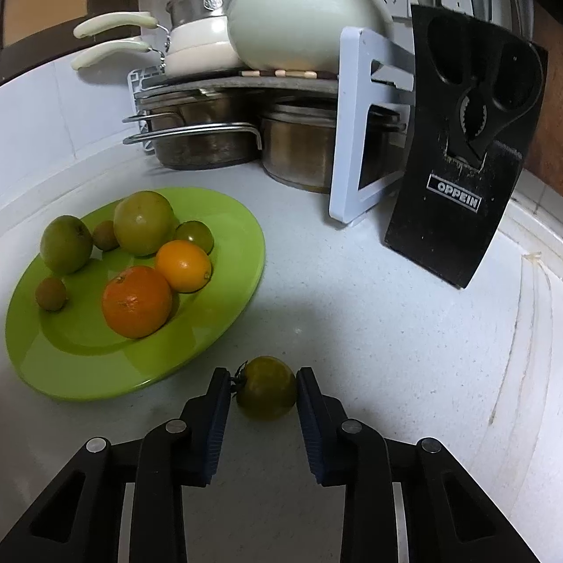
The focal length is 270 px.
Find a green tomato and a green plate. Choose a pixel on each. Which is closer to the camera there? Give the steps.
Green tomato: at (266, 387), depth ≈ 10.6 cm
Green plate: at (83, 356), depth ≈ 13.5 cm
Depths: 10.6 < 13.5
Closer to the camera: green tomato
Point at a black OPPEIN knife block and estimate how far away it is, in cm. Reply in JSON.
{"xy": [461, 144], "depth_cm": 11.9}
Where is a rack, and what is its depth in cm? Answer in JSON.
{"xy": [241, 83], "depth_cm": 18.2}
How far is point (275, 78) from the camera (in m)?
0.16
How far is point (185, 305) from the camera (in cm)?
16.0
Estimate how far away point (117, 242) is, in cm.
20.7
